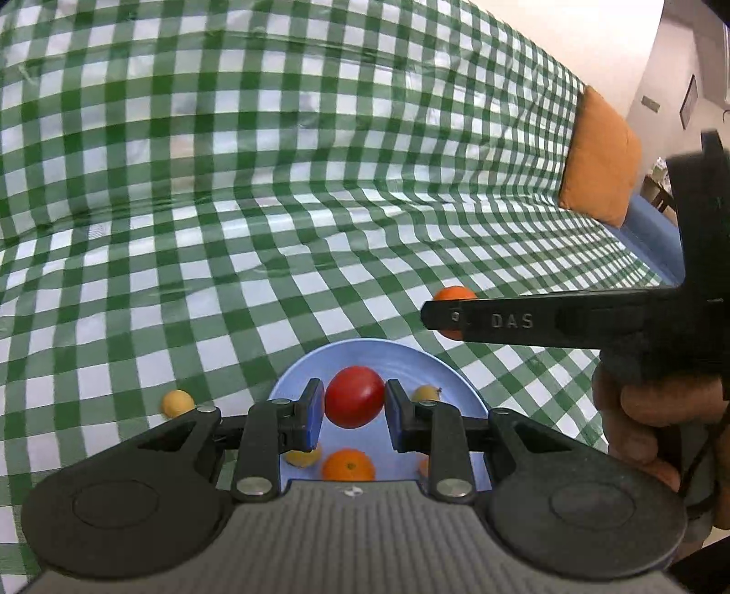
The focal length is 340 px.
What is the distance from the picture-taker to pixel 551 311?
0.369 feet

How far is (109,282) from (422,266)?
0.393 m

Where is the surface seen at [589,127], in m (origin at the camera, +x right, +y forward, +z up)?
(0.735, 0.773, 0.559)

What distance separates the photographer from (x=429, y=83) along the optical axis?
1.643 feet

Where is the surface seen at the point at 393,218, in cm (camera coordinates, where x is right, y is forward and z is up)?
(5.5, 50.5, 13.3)

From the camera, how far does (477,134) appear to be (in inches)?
24.18

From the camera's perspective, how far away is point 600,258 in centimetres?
72.1

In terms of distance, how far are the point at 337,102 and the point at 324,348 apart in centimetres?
38.2

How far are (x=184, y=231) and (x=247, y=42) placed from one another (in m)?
0.267

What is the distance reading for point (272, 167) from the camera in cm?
46.4

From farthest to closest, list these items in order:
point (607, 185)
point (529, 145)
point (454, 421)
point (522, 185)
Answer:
point (607, 185) > point (522, 185) > point (529, 145) > point (454, 421)

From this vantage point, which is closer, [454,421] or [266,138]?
[454,421]

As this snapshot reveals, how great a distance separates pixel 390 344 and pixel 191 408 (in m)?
0.186

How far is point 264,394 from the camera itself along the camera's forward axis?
0.277 m

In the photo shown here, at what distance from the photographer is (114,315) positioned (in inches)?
10.85

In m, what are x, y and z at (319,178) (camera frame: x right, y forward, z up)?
(-0.062, 0.524, 0.205)

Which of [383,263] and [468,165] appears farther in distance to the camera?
[468,165]

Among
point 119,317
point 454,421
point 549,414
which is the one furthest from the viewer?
point 549,414

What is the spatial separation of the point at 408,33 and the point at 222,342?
21.64 inches

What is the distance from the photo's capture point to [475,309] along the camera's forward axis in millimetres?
145

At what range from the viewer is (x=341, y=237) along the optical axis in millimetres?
450

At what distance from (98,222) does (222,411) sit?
32.5 centimetres

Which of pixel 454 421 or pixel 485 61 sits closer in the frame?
pixel 454 421
